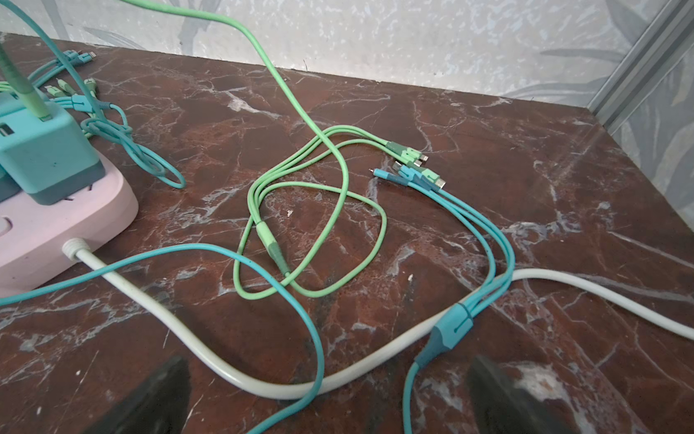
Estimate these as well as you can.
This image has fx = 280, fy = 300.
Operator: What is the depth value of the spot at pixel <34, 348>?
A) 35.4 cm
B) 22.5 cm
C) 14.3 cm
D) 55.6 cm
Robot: C)
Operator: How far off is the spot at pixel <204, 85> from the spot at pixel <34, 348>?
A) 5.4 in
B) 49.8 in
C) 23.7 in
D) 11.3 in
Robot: D)
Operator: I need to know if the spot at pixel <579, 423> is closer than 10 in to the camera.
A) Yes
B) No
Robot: A)
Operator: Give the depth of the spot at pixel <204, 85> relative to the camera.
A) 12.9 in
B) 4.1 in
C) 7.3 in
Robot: A)
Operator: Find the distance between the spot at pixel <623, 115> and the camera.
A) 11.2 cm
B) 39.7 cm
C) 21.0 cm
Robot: B)
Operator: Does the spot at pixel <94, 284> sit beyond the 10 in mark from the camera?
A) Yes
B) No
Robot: B)
